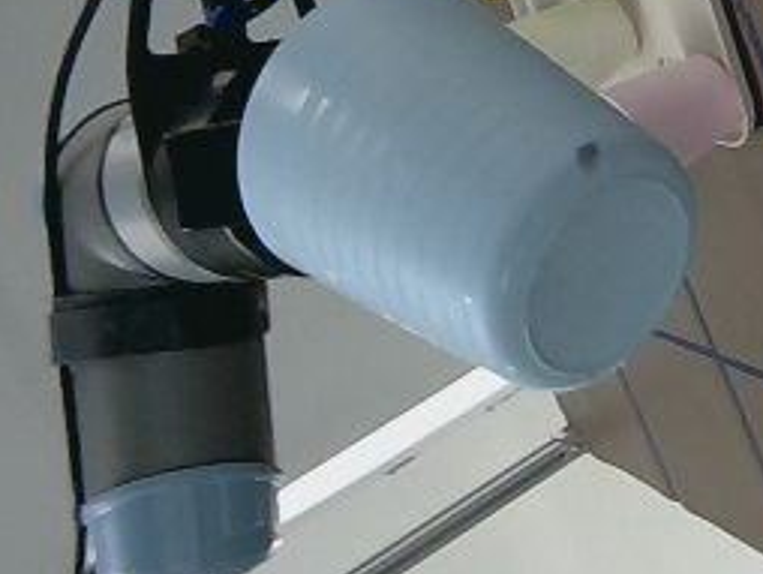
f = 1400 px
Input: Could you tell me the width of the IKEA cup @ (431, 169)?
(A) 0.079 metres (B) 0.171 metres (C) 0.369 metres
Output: (A)
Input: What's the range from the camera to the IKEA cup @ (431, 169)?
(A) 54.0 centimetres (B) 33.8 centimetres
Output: (B)
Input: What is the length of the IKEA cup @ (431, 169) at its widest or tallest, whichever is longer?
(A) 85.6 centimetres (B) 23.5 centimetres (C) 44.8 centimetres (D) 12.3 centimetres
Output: (D)
